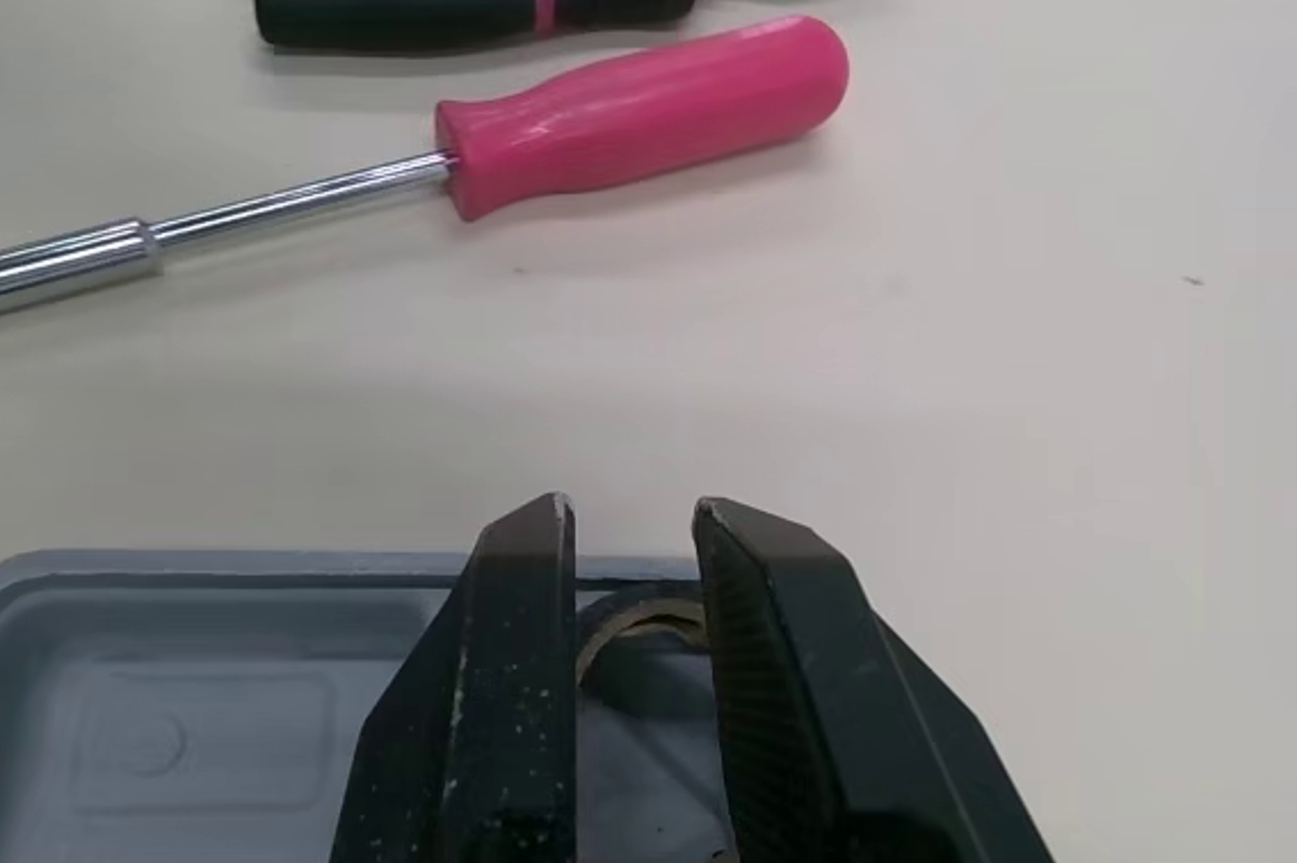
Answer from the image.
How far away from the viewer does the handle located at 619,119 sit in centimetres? 16.6 cm
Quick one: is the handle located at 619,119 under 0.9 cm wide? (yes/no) no
